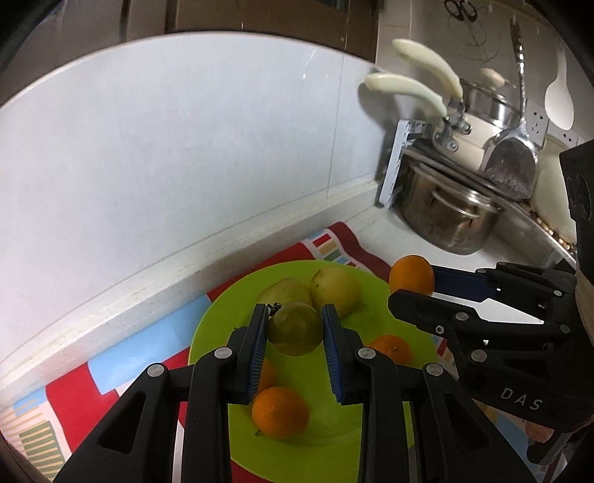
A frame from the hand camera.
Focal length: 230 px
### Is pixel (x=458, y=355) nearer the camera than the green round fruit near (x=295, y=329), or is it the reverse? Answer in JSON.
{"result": "pixel (x=458, y=355)"}

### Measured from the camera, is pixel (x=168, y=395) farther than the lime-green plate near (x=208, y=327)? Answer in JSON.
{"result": false}

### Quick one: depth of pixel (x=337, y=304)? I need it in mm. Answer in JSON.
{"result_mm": 192}

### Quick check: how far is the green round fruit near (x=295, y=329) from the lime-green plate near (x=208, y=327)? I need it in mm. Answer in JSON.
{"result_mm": 118}

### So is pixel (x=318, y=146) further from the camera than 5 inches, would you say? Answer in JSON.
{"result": true}

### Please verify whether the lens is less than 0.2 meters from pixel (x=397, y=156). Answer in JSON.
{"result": false}

